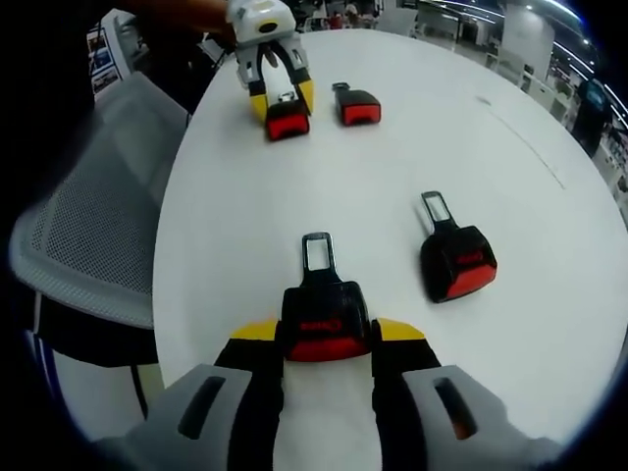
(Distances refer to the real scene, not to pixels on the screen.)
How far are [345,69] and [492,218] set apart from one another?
0.43 m

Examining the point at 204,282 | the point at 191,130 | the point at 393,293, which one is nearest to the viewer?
the point at 393,293

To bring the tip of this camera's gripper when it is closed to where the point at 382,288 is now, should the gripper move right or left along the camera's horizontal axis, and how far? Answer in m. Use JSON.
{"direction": "right", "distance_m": 0.039}

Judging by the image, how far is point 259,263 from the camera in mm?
155

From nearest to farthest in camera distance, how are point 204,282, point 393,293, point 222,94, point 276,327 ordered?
1. point 276,327
2. point 393,293
3. point 204,282
4. point 222,94

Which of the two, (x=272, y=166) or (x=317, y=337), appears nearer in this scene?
(x=317, y=337)

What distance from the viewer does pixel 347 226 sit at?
162 millimetres

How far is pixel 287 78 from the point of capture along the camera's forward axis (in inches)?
14.32

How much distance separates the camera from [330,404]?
99 millimetres

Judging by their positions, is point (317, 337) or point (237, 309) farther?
point (237, 309)

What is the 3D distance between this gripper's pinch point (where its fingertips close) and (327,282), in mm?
30

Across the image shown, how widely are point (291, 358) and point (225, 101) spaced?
0.47 m

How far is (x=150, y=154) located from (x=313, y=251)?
410 millimetres

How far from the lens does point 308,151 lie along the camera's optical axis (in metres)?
0.21

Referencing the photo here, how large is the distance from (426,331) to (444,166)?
164 mm

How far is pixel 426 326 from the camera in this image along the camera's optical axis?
0.12 m

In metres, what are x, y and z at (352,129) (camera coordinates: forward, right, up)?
(0.226, 0.040, 0.124)

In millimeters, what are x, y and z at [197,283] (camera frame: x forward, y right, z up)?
(152, -104, -44)

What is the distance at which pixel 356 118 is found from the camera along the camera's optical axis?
0.730 feet

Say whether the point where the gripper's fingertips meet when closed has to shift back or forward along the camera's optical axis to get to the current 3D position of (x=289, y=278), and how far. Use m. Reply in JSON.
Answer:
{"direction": "forward", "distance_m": 0.021}

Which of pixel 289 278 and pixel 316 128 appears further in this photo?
pixel 316 128

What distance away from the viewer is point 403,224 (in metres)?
0.16

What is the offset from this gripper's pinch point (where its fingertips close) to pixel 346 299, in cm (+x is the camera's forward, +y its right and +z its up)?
(-0.9, 1.2, 2.2)

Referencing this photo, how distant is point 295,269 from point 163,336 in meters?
0.14

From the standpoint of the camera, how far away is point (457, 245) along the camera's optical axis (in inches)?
4.46

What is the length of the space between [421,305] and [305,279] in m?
0.08

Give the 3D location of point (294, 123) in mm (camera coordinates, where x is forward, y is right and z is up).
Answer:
(216, -28, 126)
